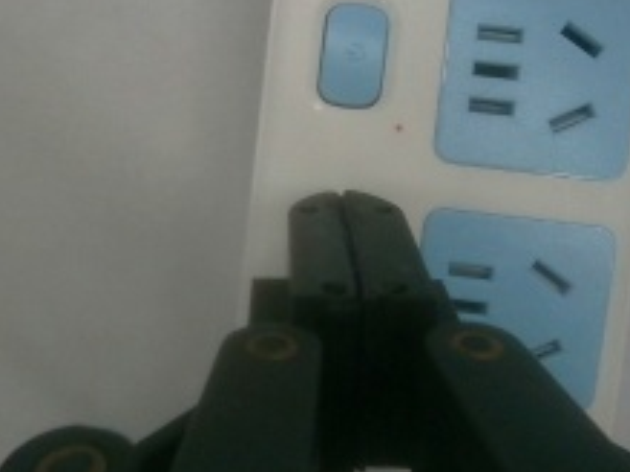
**does the blue switch button at x=352, y=56 exceed 50 millimetres in distance from the camera
(yes/no)**
Yes.

**Do you think the surface at x=33, y=44 or the surface at x=363, y=274 is closer to the camera?**
The surface at x=363, y=274.

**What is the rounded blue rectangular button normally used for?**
It is normally used to switch the power on and off.

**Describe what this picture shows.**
A dark gripper with its fingers closed is held over a white power strip with blue socket panels and a blue button, on a plain light gray surface.

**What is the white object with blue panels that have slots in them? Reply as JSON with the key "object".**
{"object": "power strip"}

